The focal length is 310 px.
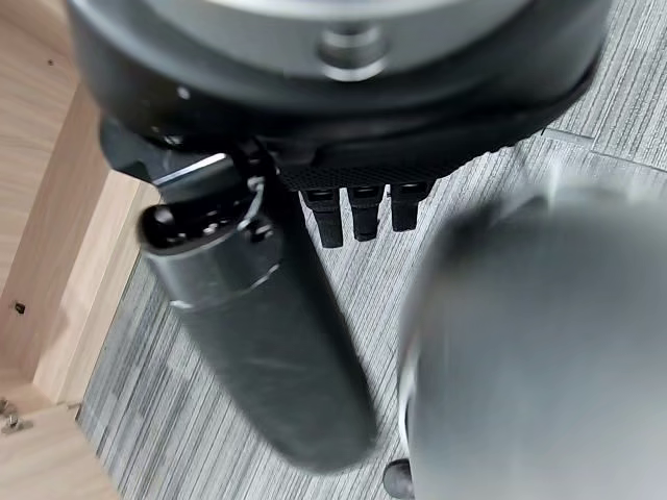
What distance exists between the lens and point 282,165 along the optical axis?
0.211ft

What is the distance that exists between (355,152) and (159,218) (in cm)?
4.3

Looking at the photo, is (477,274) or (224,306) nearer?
(224,306)

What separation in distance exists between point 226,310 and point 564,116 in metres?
0.664

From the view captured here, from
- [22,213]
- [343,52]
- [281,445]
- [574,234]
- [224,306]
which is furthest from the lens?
[22,213]

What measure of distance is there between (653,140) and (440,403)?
630 millimetres

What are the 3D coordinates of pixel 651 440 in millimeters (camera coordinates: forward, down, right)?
(78, 46, 82)

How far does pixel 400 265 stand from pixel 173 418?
2.144ft

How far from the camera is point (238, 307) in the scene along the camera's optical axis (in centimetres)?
6.7

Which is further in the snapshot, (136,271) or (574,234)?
(136,271)

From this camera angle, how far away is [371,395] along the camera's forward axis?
0.098m

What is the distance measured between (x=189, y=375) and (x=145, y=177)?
807 mm

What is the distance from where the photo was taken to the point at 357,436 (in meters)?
0.094

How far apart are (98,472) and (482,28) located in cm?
97.7

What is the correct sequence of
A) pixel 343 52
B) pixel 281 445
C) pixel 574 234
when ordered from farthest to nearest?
pixel 574 234 → pixel 281 445 → pixel 343 52

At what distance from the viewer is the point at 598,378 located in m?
0.090

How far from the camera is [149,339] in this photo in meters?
0.804

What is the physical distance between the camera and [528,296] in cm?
11.0

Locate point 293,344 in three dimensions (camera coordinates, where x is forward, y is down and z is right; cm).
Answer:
(7.5, 2.0, -0.9)

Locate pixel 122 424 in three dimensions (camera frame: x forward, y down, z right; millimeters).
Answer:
(814, 427, -543)

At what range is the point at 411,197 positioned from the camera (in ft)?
0.359

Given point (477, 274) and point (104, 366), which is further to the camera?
point (104, 366)

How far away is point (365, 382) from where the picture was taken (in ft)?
0.312
